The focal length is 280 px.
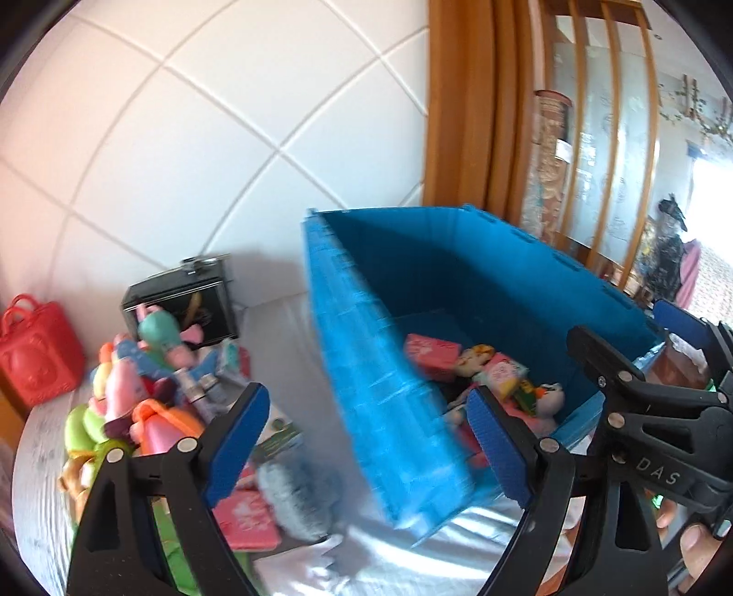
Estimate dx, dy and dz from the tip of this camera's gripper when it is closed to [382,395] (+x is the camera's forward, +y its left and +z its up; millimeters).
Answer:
(68, -12, -28)

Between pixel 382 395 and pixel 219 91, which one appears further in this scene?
pixel 219 91

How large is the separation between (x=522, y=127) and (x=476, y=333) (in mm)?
802

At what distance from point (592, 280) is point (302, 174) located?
27.62 inches

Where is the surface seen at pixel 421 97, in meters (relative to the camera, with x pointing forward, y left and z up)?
(0.700, -0.177, 0.677)

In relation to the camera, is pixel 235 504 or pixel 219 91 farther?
pixel 219 91

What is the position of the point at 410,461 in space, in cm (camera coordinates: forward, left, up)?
(16.1, -2.8, -9.7)

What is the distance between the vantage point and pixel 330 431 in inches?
18.33

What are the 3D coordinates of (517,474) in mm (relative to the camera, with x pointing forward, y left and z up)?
(64, -45, -48)

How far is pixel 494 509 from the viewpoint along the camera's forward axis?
32.3 cm

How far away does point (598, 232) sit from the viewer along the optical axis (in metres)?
1.02

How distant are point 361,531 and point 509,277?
1.770 feet

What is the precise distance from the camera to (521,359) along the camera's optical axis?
20.33 inches

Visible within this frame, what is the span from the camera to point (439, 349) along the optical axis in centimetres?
57.2

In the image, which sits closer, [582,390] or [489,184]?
[582,390]

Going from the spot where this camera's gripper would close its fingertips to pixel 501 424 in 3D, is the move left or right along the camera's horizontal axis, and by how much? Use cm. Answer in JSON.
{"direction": "right", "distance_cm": 4.6}

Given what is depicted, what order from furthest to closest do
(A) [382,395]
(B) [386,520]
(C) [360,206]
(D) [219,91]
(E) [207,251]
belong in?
(C) [360,206] > (E) [207,251] > (D) [219,91] > (B) [386,520] > (A) [382,395]

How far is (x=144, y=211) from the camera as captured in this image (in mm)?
500

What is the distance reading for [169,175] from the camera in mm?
496

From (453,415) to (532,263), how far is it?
32.1 cm

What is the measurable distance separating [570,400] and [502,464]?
0.47 meters

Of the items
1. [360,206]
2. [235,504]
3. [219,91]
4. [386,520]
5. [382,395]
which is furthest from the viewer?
[360,206]

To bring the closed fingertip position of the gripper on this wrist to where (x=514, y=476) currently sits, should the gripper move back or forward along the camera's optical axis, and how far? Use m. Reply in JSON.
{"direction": "back", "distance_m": 0.065}

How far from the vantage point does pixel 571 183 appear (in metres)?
1.05

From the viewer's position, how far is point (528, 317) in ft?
1.62

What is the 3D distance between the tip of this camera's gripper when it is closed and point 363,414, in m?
0.14

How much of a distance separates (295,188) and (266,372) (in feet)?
1.55
